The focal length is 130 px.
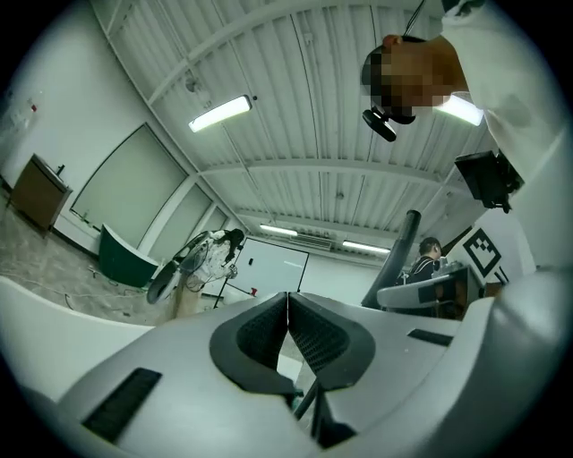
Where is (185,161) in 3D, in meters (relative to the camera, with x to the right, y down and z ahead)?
(-3.249, -2.146, 3.432)

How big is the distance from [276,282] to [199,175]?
4265mm

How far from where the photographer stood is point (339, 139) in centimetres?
227.7

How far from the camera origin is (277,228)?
534.0 centimetres

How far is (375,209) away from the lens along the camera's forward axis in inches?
136.28

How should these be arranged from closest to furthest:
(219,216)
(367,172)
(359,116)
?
1. (359,116)
2. (367,172)
3. (219,216)

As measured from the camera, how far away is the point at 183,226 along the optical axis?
3.90 metres

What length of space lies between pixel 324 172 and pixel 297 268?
2339 millimetres

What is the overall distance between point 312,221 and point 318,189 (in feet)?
4.98

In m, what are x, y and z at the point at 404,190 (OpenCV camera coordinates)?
(2.778, -0.928, 2.582)

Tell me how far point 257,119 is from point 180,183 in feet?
10.39

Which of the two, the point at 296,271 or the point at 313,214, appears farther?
the point at 313,214

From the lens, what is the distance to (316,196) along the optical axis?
3.73 metres

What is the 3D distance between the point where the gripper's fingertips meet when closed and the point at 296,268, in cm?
299.2

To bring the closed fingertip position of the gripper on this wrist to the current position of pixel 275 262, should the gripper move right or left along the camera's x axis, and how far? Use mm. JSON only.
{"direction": "left", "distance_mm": 303}

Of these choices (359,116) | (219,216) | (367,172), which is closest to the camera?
(359,116)

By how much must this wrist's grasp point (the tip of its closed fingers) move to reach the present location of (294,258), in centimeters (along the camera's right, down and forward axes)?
(13.4, 63.3, 299.1)

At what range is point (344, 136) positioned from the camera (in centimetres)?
218.8

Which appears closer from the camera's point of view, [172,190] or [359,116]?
[359,116]

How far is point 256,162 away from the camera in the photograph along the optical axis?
3.29 m

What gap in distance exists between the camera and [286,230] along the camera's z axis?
528.3cm

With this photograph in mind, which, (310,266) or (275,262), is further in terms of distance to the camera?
(310,266)

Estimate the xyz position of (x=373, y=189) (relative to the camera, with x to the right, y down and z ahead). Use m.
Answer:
(2.107, -0.975, 2.930)

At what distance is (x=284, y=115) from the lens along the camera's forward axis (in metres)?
2.14

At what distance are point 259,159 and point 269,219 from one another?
2363mm

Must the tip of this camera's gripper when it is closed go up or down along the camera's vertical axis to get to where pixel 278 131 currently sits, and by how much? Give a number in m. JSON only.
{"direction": "up", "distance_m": 2.100}

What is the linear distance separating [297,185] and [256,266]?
92.99 inches
